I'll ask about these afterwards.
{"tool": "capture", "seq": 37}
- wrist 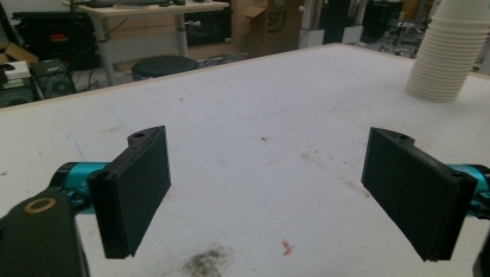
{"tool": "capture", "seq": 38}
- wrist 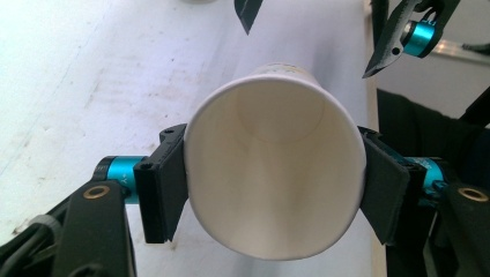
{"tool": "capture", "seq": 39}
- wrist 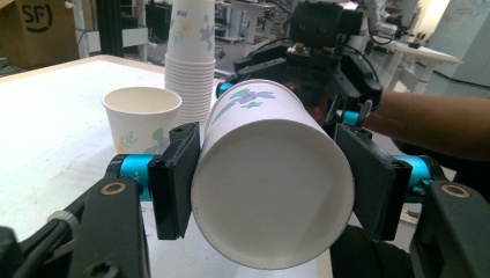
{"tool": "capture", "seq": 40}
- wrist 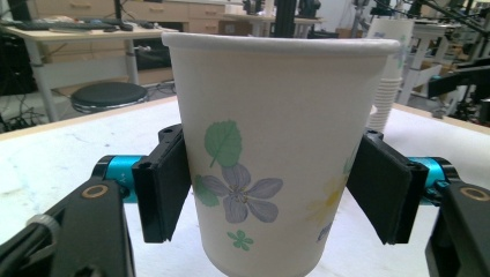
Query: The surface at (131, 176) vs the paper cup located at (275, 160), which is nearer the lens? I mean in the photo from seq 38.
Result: The surface at (131, 176)
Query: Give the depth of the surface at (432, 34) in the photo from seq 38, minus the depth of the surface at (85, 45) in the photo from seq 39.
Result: -1796 millimeters
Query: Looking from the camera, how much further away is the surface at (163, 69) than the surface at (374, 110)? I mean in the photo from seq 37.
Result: 795 millimeters
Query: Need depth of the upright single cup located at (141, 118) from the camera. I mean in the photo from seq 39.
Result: 219 millimeters
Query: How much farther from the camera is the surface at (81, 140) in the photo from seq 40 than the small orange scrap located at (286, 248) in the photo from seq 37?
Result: 161 millimeters
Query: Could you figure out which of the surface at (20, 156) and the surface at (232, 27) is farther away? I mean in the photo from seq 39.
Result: The surface at (232, 27)
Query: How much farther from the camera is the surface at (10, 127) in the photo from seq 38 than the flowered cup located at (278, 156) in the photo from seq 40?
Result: 162 millimeters
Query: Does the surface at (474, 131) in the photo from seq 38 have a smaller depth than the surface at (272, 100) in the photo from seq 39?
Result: No
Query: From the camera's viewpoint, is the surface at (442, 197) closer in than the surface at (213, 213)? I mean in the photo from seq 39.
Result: Yes
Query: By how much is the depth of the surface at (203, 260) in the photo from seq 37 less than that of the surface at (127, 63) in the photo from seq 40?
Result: 1685 millimeters
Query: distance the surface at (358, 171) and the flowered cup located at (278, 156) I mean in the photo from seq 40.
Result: 37 millimeters
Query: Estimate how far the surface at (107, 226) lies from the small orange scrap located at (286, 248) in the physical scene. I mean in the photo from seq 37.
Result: 135 millimeters
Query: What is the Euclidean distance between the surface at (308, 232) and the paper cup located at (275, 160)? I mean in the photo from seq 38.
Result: 60 millimeters
